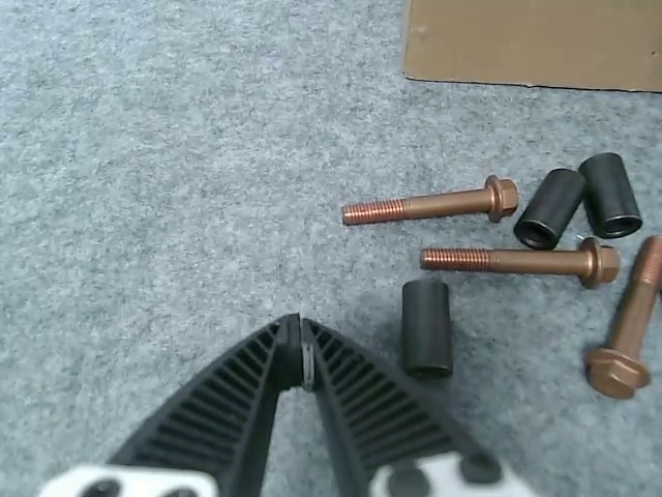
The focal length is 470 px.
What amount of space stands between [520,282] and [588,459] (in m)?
0.058

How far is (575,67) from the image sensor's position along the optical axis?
0.640 ft

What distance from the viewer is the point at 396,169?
0.563 ft

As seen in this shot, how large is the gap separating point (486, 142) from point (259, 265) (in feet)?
0.323

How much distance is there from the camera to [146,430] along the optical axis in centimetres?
8.6

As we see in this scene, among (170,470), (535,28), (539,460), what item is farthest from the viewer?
(535,28)

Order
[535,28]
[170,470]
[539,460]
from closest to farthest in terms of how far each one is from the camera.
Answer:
[170,470] → [539,460] → [535,28]

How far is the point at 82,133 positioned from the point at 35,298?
2.46 inches

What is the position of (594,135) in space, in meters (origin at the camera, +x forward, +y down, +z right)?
(0.186, -0.043, 0.108)

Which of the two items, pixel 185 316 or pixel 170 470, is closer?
pixel 170 470

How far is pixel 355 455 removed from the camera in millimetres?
81

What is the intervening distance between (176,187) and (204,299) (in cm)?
4.3

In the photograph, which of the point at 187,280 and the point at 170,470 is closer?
the point at 170,470

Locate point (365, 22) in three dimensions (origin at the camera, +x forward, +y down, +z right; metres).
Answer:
(0.192, -0.090, 0.018)

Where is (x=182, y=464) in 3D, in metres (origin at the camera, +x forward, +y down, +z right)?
(0.079, 0.037, -0.023)

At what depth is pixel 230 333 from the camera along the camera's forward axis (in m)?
0.146

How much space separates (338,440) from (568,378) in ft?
0.335

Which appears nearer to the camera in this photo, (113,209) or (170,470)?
(170,470)

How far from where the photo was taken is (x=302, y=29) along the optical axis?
189 millimetres

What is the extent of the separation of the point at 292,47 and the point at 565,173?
112 mm

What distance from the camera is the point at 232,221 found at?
0.162m

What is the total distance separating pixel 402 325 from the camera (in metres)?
0.146

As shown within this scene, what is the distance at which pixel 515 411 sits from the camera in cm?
14.9
